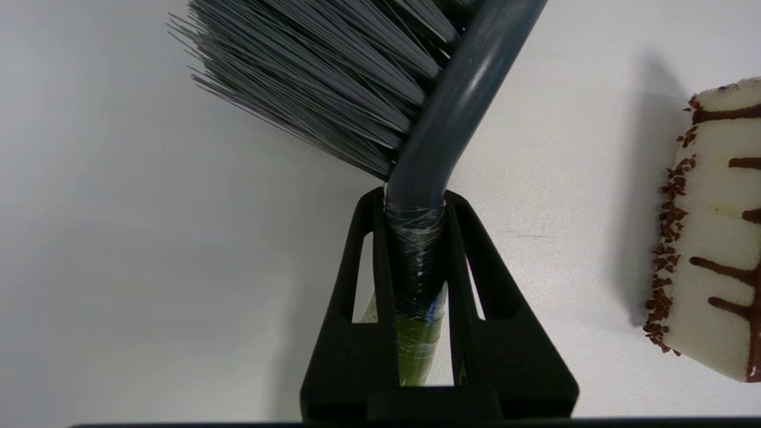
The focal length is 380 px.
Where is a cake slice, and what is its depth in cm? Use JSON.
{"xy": [713, 226], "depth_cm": 13.0}
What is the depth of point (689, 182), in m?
0.141
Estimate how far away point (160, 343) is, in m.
0.157
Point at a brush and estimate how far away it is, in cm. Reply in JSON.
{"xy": [440, 119], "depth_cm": 9.7}
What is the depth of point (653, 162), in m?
0.154
